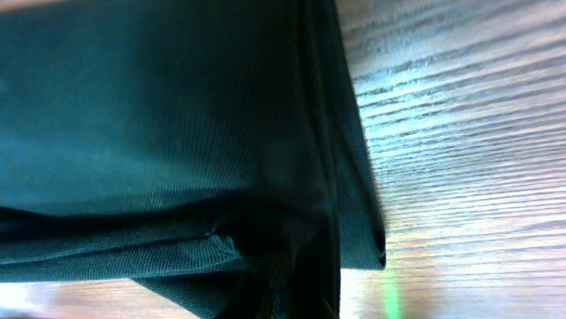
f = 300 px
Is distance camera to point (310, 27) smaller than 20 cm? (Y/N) Y
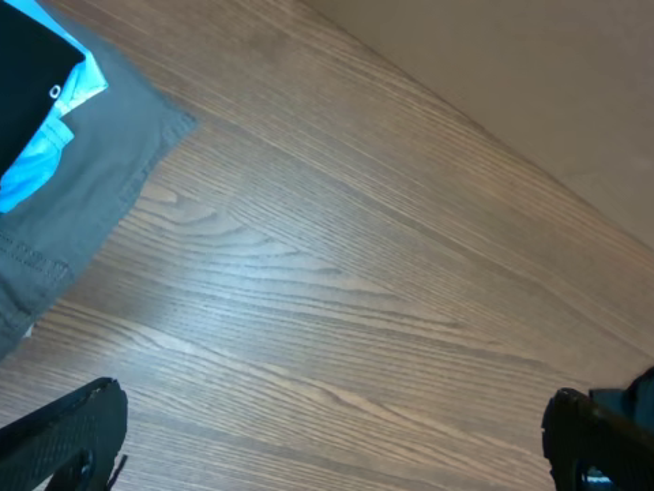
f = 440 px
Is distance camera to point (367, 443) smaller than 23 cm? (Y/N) N
